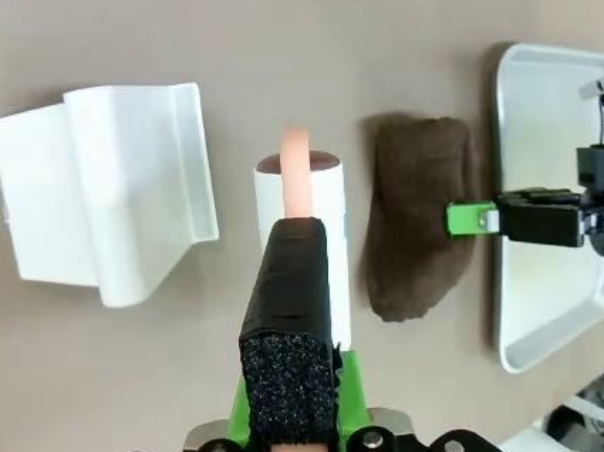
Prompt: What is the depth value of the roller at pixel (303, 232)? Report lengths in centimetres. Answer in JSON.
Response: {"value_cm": 15.4}

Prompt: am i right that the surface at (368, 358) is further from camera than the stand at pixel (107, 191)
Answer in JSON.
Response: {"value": true}

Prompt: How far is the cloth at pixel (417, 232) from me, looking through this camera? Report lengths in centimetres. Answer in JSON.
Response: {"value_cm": 41.8}

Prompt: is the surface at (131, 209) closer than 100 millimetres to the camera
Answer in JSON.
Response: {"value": false}

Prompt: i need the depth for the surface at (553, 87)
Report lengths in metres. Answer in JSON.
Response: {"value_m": 0.553}

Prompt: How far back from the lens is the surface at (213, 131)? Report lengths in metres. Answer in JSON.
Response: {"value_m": 0.354}

